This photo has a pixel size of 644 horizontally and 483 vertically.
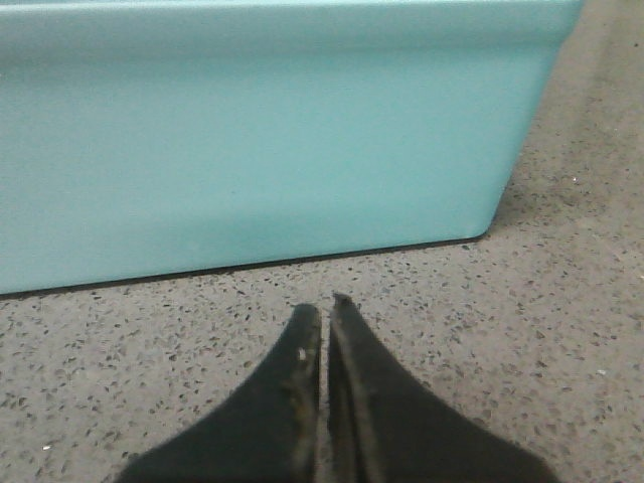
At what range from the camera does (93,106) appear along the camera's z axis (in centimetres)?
14.3

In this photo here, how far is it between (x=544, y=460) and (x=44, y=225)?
0.556 ft

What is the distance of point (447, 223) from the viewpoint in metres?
0.21

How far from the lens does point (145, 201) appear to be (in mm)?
167

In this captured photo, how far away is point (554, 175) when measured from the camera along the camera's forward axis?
273 millimetres

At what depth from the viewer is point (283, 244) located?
0.19 m

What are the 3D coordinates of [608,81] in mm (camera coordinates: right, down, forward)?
(231, -113, 405)

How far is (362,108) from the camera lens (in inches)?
6.42

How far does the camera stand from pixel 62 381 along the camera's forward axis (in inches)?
6.15

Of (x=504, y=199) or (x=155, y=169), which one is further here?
(x=504, y=199)

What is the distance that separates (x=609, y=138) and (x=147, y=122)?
28.7cm

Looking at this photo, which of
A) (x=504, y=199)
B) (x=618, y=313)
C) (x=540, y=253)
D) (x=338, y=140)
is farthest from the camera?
(x=504, y=199)

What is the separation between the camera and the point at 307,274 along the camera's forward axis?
0.656 feet

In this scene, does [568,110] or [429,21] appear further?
[568,110]

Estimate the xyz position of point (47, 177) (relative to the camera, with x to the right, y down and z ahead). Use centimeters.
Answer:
(-8.5, -1.3, 15.4)

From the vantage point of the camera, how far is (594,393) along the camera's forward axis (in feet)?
0.53

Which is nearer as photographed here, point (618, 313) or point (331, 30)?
point (331, 30)

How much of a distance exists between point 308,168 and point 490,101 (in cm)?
6.7

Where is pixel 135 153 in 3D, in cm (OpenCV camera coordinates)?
(-5.8, -2.1, 15.5)

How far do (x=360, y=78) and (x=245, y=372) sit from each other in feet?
0.33

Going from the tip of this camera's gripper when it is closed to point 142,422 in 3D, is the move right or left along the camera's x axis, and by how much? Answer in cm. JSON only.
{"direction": "left", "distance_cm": 5.2}

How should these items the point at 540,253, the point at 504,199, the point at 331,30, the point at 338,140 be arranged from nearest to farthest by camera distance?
1. the point at 331,30
2. the point at 338,140
3. the point at 540,253
4. the point at 504,199

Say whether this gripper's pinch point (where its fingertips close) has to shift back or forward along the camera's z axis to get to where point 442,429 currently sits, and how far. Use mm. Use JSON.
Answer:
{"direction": "back", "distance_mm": 54}

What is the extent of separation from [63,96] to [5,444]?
99 mm

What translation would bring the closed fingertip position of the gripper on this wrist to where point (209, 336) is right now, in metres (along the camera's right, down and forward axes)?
(-0.039, 0.007, 0.057)

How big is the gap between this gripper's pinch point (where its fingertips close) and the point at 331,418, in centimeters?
1.6

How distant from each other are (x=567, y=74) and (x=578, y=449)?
349mm
